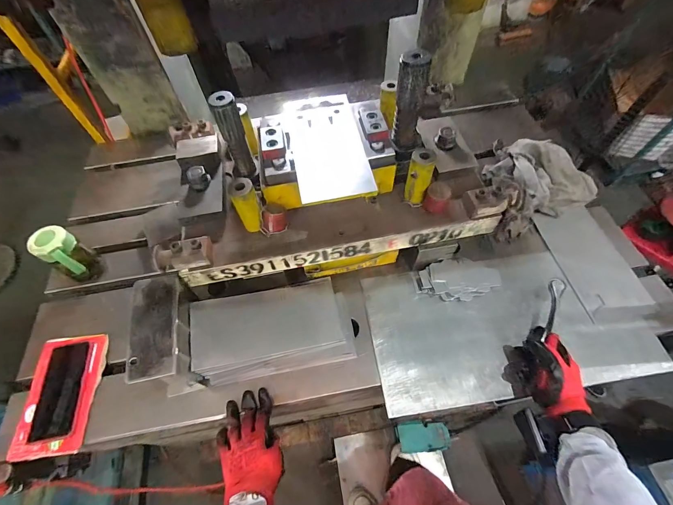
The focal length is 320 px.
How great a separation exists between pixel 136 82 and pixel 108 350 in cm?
68.1

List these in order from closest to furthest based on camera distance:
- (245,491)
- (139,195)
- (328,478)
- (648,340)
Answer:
(245,491) < (648,340) < (139,195) < (328,478)

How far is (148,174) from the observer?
0.919m

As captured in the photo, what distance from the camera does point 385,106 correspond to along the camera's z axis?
2.122 feet

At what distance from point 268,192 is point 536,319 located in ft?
1.806

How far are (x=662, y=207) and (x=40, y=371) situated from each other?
5.284 feet

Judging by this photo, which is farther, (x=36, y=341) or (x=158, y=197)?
(x=158, y=197)

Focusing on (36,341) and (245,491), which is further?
(36,341)

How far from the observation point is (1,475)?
498 millimetres

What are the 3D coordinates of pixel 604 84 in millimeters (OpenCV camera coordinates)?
(1659, -1035, 2005)

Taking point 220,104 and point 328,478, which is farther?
point 328,478

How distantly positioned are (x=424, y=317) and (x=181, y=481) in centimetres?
146.8

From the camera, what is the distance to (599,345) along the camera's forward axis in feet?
1.928

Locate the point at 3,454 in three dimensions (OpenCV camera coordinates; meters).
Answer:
(-0.555, 0.337, 0.510)

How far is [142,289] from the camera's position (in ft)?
1.670

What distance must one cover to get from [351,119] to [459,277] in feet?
1.190

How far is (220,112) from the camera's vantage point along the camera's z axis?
0.484 metres

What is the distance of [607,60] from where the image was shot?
196.4cm

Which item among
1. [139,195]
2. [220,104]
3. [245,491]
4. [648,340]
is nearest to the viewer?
[245,491]

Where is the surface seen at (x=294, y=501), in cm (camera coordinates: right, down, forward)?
(-15.2, 90.6, 112.7)

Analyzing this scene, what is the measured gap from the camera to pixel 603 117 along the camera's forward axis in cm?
202.8

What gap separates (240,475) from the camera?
16.88 inches

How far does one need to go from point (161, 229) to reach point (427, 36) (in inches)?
33.39
